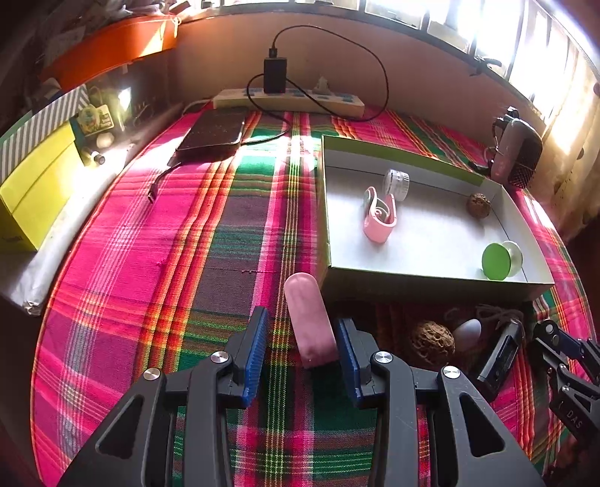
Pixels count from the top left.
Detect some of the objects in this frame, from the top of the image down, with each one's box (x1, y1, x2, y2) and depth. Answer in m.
- black power adapter: [263, 47, 287, 94]; 0.280 m
- white power strip: [213, 88, 364, 118]; 0.315 m
- black plastic device: [176, 108, 248, 161]; 0.233 m
- white box: [317, 136, 554, 303]; 0.198 m
- white plastic cap: [382, 169, 410, 202]; 0.178 m
- pink clip: [363, 187, 397, 243]; 0.167 m
- brown walnut: [466, 193, 491, 219]; 0.190 m
- pink eraser: [284, 272, 338, 369]; 0.106 m
- brown walnut: [410, 321, 455, 368]; 0.096 m

